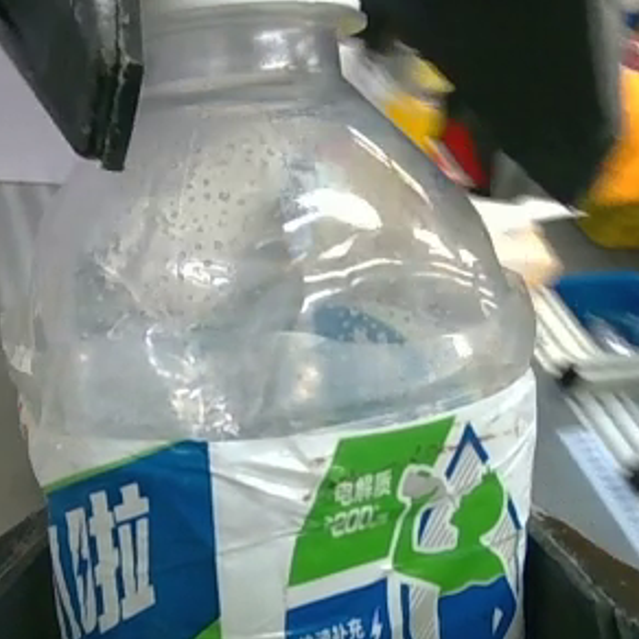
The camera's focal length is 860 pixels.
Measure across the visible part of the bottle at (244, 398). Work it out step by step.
Physical span ≈ 5.7 cm
Edge pixels: (33, 398), (532, 398)
Span in the image = 532 − 33 = 499 px
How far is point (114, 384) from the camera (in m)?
0.09
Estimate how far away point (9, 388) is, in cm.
62.3
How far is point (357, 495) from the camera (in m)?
0.09
